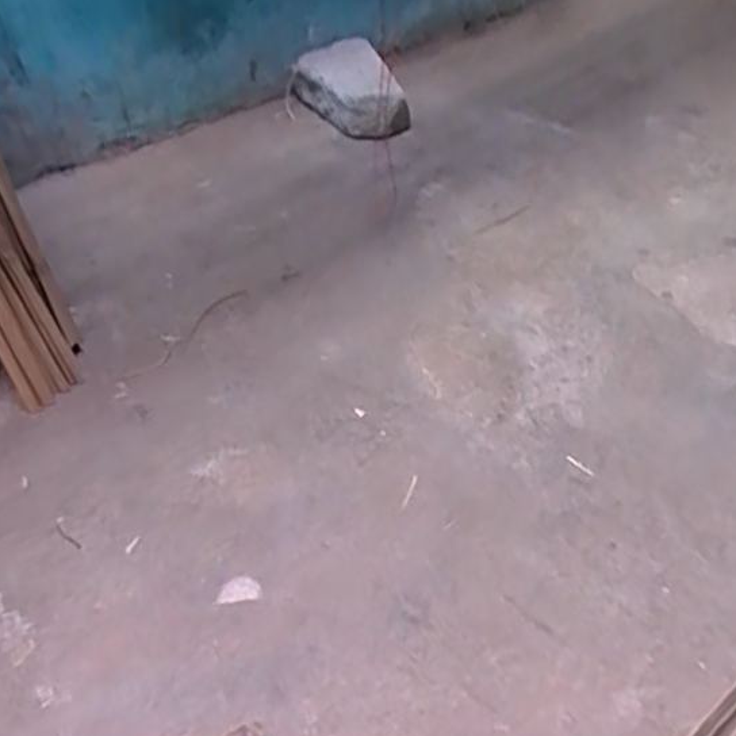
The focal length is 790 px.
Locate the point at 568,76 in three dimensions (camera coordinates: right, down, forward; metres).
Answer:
(0.355, -0.515, 1.403)

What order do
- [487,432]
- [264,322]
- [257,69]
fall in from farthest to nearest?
[257,69] > [264,322] > [487,432]

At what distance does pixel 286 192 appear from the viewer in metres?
1.170

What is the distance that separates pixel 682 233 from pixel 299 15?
27.68 inches

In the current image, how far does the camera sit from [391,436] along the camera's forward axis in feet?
2.739

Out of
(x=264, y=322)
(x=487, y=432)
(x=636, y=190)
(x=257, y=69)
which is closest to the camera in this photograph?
(x=487, y=432)

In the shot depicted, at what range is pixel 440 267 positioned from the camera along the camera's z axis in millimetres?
1031

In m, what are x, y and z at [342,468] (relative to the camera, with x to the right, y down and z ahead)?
(-0.025, 0.102, 0.805)

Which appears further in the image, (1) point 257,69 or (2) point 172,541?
(1) point 257,69

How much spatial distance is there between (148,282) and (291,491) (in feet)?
1.233

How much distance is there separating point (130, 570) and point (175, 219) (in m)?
0.561

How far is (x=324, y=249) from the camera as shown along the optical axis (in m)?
1.064

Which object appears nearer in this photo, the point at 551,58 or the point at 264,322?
the point at 264,322

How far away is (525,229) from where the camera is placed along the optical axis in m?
1.107

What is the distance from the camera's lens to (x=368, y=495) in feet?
2.580

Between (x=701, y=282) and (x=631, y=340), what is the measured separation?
0.509ft

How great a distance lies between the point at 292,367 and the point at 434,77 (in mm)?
712

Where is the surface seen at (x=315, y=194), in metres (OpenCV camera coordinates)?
(-0.075, -0.251, 1.146)

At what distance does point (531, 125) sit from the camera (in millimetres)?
1301

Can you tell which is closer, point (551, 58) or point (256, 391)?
point (256, 391)

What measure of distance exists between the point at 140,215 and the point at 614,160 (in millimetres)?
724

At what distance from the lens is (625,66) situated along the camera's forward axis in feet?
4.665

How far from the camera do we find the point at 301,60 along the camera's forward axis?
132.7cm
